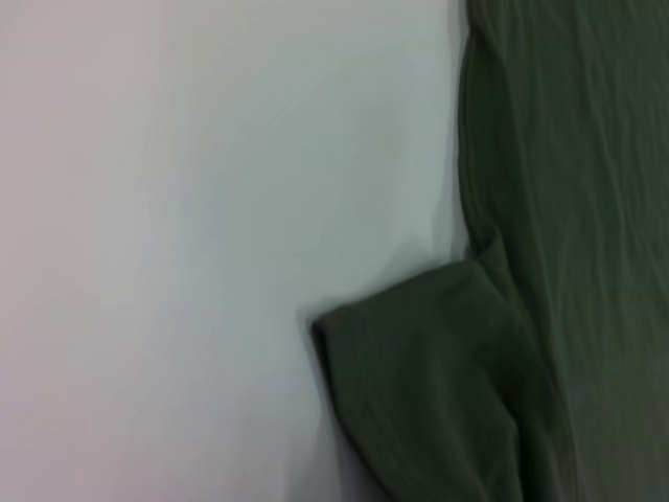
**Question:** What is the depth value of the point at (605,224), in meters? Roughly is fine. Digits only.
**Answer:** 0.37

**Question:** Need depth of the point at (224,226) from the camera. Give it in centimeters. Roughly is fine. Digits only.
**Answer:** 19

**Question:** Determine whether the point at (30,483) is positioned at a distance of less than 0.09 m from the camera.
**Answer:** No.

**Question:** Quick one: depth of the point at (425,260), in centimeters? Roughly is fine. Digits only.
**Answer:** 25

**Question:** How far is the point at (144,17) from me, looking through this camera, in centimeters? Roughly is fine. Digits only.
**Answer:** 19

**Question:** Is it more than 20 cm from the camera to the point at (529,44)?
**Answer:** Yes.

